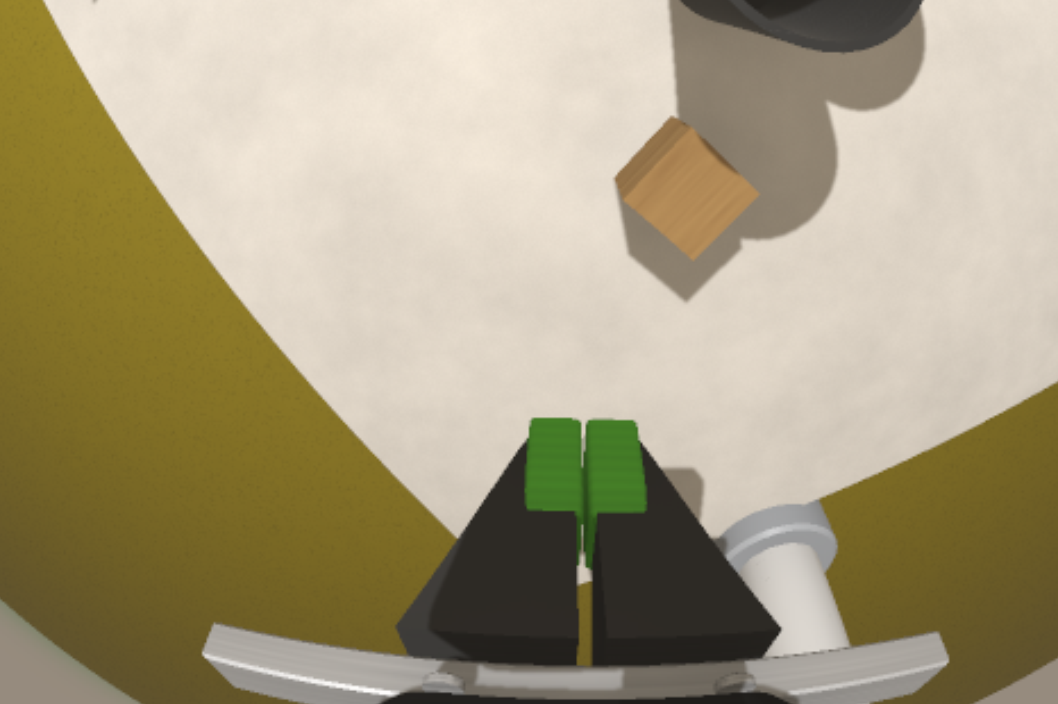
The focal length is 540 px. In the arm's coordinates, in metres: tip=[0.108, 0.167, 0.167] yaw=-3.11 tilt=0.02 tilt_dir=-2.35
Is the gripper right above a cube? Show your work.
Cube: at (684, 187)
Going straight down, the gripper lands at: (570, 217)
Error right in the picture ≈ 0.039 m
Error up in the picture ≈ 0.025 m
Picture right, in the arm's axes = (cos(yaw), sin(yaw)) = (cos(-3.11), sin(-3.11)) = (-1.000, -0.032)
Picture up, in the arm's axes = (-sin(yaw), cos(yaw)) = (0.032, -1.000)
Move = error right * picture right + error up * picture up = 0.039 * (-1.000, -0.032) + 0.025 * (0.032, -1.000) = (-0.038, -0.026) m
Goal = tip + move = (0.108, 0.167) + (-0.038, -0.026) = (0.070, 0.141) m
Length of the move = sqrt((-0.038)^2 + (-0.026)^2) = 0.046 m
Lined up (within 0.02 m)? 0.046 >= 0.02, so no
